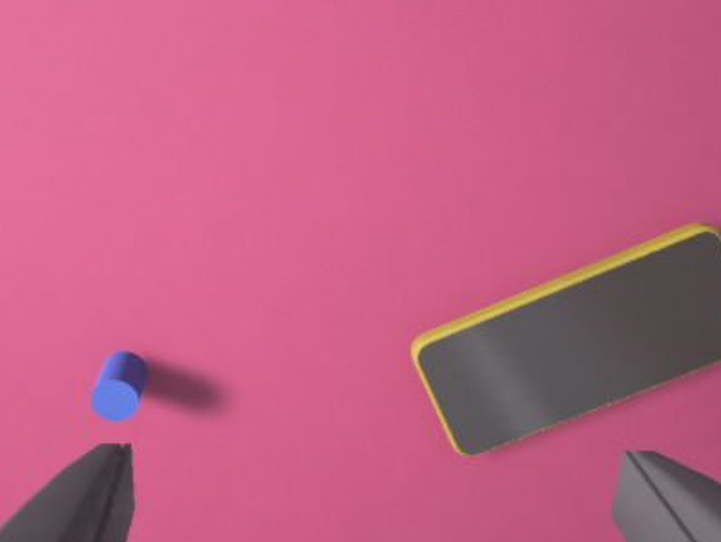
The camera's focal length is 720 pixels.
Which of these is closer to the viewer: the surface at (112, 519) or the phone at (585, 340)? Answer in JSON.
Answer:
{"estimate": "surface at (112, 519)"}
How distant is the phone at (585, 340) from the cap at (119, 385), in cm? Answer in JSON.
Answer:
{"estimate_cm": 20.7}
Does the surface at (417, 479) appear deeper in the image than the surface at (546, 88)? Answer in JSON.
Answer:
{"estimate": true}
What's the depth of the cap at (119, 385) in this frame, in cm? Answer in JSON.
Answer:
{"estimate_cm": 30.4}
